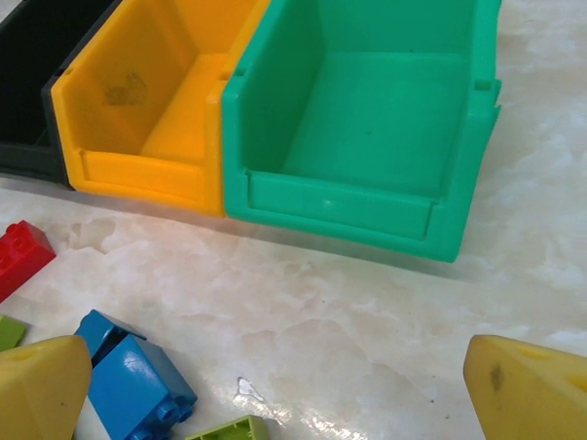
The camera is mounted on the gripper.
how far to the green container at (x=358, y=103) from gripper tips in each direction
To bring the fingertips to the green container at (x=358, y=103), the gripper must move 5.8 centimetres to the right, 2.3 centimetres up and 20.5 centimetres forward.
Which way should you move, and how far in each direction, so you point directly at the blue lego at (x=140, y=395)?
Depth aside, aligning with the blue lego at (x=140, y=395) needs a move of 6.2 centimetres to the left and 7.9 centimetres down.
The red lego at (x=13, y=257) sideways from the fingers: how far?
The side-to-side move that centers the gripper on the red lego at (x=13, y=257) is 17.8 centimetres to the left.
How far should I advance the hand so its fingertips are level with the blue lego at (x=140, y=395)?
Along where the gripper points, the separation between its tips and the blue lego at (x=140, y=395) is 5.1 centimetres.
